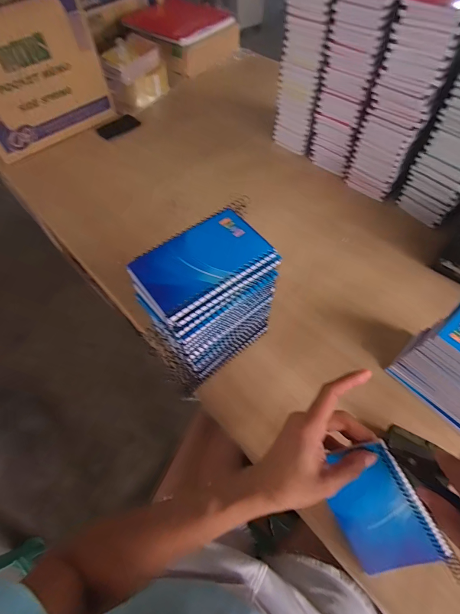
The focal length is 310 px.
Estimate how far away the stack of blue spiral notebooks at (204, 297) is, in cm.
38.8
